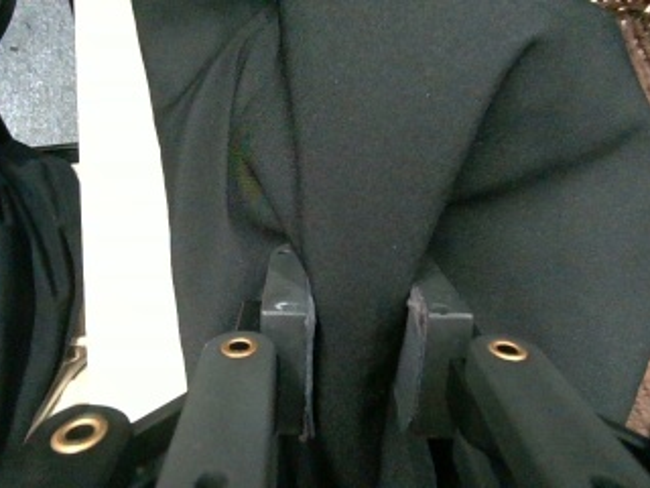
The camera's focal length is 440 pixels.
Checking: how far is pixel (478,198) from my camera right now? Answer: 10.3 cm
Pixel (480,188) is how far from the camera? Answer: 9.8 cm
Who's closer to the camera, pixel (315,98) or pixel (212,80)? Answer: pixel (315,98)
